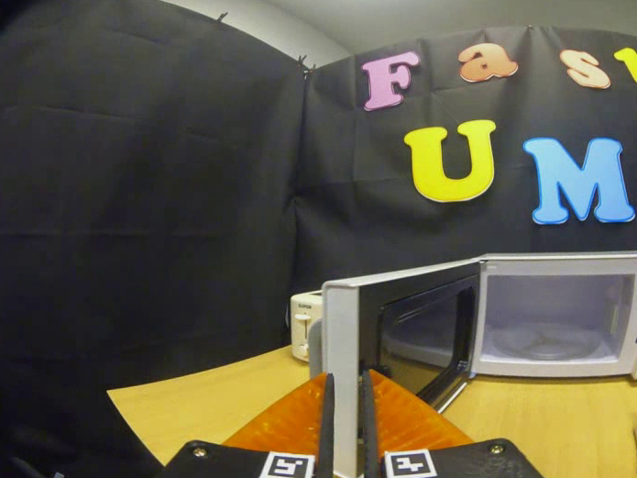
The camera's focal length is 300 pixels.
wooden table position in the image: (560, 427)
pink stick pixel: Not in view.
estimated depth of point (470, 232): 0.813 metres.
